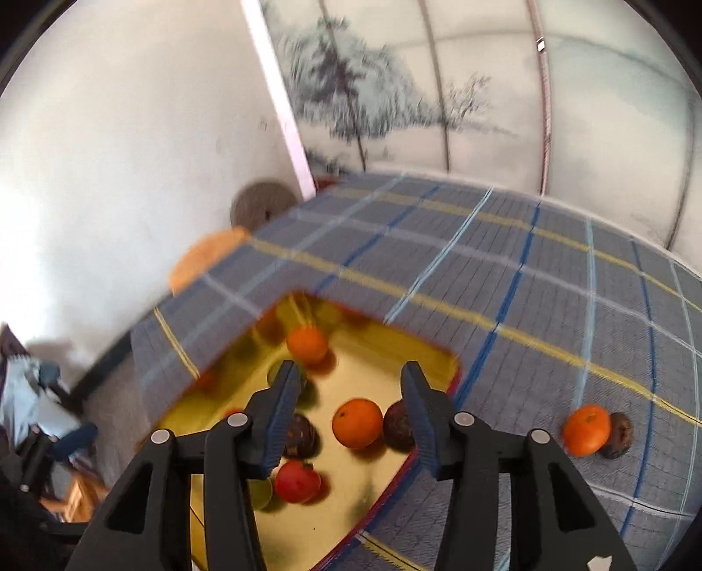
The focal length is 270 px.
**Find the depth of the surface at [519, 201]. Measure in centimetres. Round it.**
40 centimetres.

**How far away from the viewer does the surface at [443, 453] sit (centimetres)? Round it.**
6 centimetres.

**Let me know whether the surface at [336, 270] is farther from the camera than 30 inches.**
No.

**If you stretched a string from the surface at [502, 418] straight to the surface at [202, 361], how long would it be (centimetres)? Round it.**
31 centimetres.

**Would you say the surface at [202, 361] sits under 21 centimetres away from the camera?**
No.

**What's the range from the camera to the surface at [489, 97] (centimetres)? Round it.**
62 centimetres.

